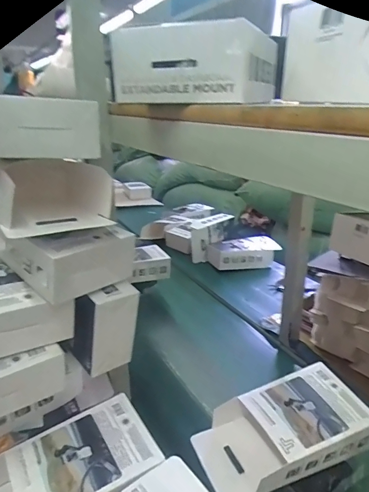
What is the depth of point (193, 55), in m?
0.367
